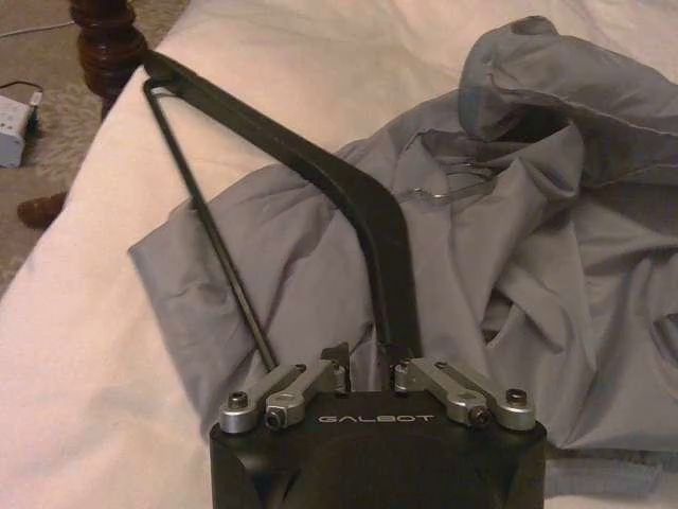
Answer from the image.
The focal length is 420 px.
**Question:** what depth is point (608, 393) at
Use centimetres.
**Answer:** 24.2 centimetres.

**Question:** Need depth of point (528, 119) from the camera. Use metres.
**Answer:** 0.317 metres.

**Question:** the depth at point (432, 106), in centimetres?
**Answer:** 34.6 centimetres.

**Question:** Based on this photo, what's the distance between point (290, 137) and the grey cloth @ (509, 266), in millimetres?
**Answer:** 179 millimetres.

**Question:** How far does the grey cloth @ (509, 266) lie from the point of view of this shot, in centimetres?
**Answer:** 27.8 centimetres.

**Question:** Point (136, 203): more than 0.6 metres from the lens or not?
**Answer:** No.

